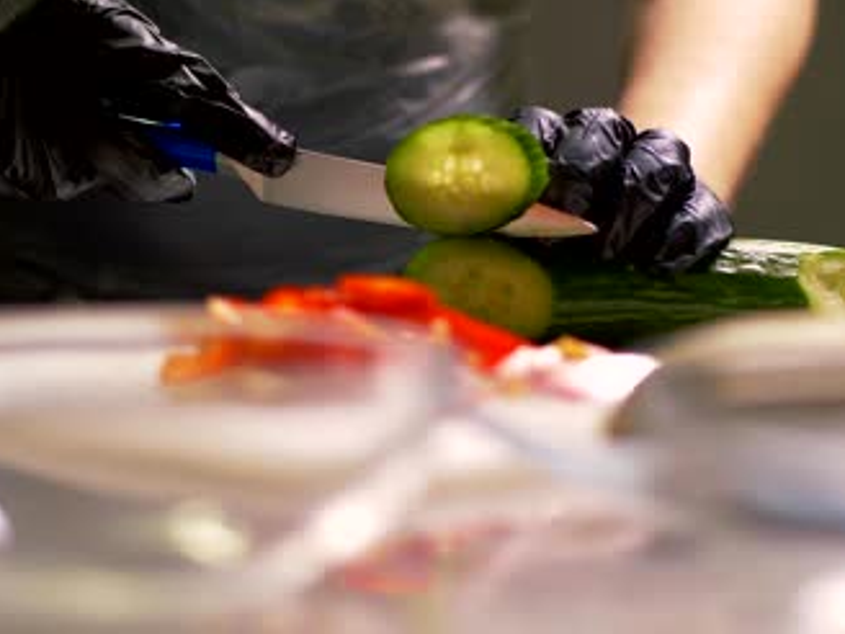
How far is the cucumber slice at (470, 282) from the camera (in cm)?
73.9
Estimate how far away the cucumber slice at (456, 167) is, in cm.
74.7
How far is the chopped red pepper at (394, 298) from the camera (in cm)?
54.8
